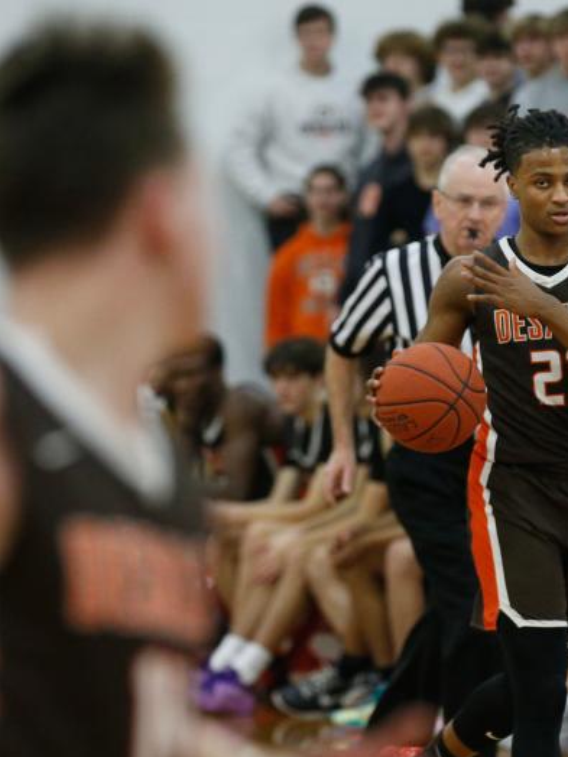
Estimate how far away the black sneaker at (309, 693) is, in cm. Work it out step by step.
Edges: (270, 702), (348, 679)
Real size parallel to the image plane ≈ 39.5 cm
Apparent size = sqrt((348 - 270)^2 + (702 - 679)^2) = 81 px
Focal length ≈ 4010 px
Distance = focal length * real size / apparent size = 4010 * 39.5 / 81 = 1955.5 cm
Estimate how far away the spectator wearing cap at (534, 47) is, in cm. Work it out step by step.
Edges: (525, 16), (535, 78)
Real size parallel to the image plane ≈ 32.6 cm
Apparent size = sqrt((535 - 525)^2 + (78 - 16)^2) = 63 px
Distance = focal length * real size / apparent size = 4010 * 32.6 / 63 = 2075.0 cm
